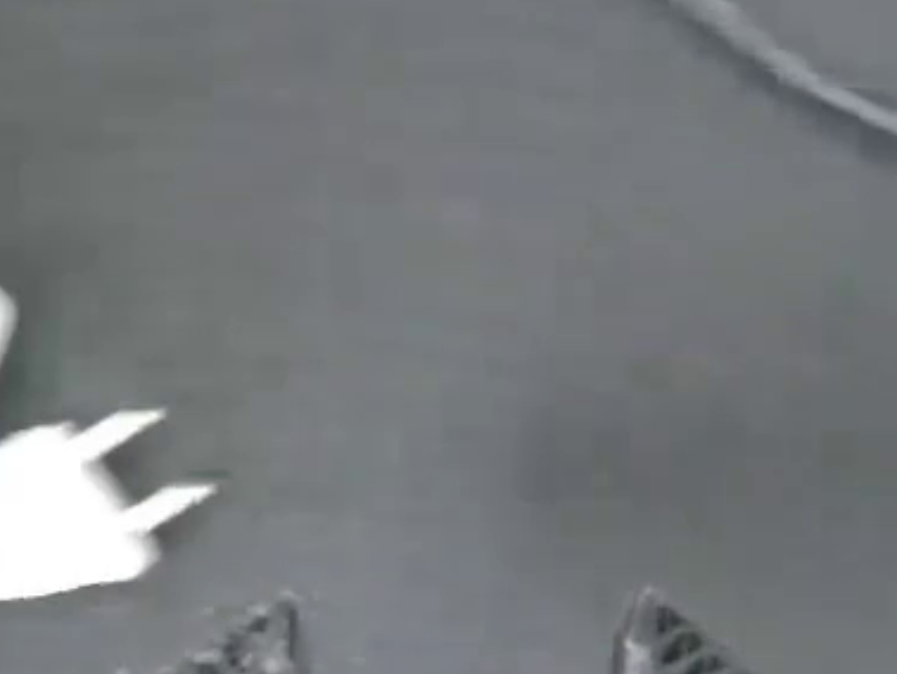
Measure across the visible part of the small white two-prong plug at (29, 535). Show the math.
Actual size ≈ 2.4 cm
Opposite edges: (3, 440), (46, 596)
Size in the image = √((46 − 3)² + (596 − 440)²) = 162 px
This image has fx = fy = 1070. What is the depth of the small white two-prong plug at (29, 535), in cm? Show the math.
Distance = focal length × actual size / size in the image = 1070 × 2.4 / 162 = 15.9 cm
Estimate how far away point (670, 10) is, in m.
0.144
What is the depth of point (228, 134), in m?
0.148
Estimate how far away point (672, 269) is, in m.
0.152
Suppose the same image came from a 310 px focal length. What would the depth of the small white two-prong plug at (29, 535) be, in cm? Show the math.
Distance = focal length × actual size / size in the image = 310 × 2.4 / 162 = 4.6 cm
